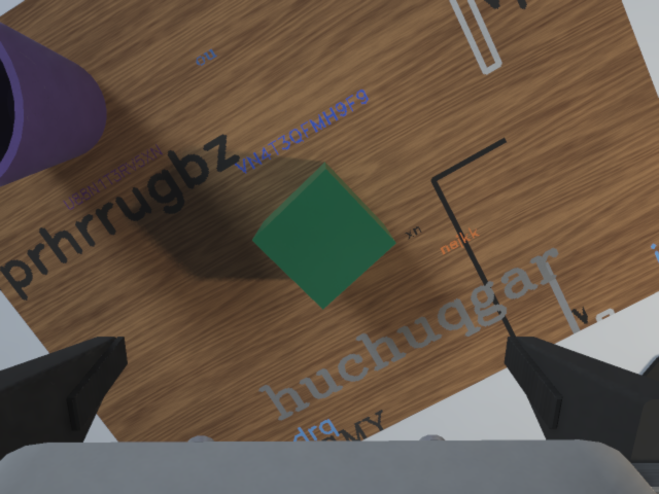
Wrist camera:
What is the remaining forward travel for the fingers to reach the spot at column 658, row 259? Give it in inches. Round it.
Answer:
About 6 inches.
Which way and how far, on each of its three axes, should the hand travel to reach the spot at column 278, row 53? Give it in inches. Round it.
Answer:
Left 1 inch, up 3 inches, forward 6 inches.
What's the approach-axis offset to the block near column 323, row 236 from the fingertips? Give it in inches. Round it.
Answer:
About 4 inches.
